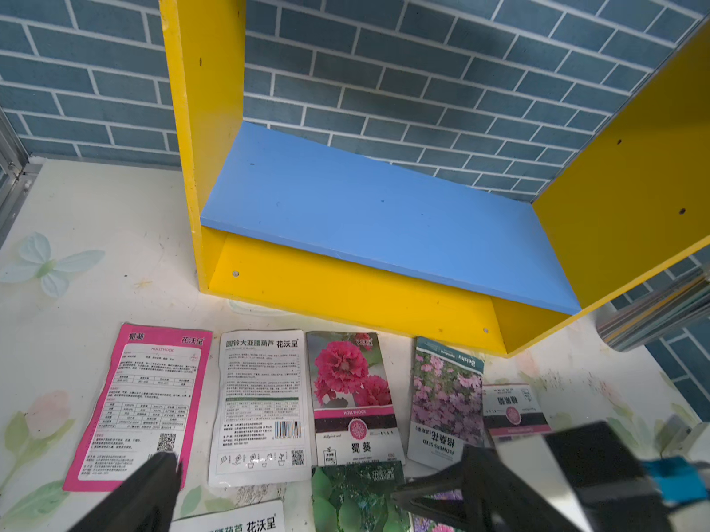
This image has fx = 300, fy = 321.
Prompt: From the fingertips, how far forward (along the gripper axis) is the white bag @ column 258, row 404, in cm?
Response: 20.4cm

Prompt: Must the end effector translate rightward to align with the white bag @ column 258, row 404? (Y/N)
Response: N

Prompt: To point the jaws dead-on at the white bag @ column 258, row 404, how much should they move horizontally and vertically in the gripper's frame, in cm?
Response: left by 7.5cm, down by 20.1cm

